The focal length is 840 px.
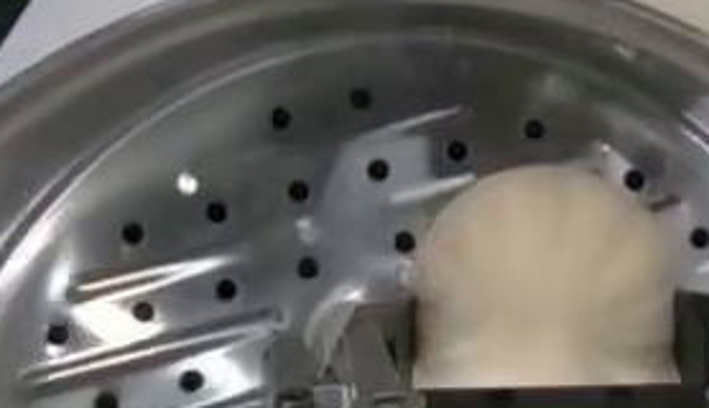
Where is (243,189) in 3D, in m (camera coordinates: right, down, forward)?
(-0.031, -0.005, 0.256)

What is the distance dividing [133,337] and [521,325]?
0.117 metres

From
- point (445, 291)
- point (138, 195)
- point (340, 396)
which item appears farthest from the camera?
point (138, 195)

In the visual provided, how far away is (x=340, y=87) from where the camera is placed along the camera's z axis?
248 mm

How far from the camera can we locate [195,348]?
0.265m

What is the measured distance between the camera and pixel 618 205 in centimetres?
22.0

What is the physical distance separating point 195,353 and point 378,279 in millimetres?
57

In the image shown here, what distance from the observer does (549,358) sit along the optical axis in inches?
8.18

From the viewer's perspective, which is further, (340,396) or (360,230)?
(360,230)

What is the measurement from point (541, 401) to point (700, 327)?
53 mm

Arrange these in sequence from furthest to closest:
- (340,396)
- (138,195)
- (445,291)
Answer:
(138,195)
(445,291)
(340,396)

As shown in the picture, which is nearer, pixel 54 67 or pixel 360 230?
pixel 54 67

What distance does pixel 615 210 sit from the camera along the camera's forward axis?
0.219 m

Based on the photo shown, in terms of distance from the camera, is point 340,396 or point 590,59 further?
point 590,59

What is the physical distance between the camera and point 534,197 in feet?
0.729

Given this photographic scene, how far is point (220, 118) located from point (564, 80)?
9.9 centimetres

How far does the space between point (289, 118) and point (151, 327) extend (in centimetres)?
7.3

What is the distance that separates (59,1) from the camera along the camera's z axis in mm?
414

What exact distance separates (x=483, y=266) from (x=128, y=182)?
0.105 meters

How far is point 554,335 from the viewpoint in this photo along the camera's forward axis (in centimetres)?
20.9

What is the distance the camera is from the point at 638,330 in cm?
20.9

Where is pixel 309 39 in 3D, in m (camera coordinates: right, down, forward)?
(-0.012, -0.046, 0.240)

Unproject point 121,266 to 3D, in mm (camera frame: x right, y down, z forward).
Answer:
(-65, 17, 261)
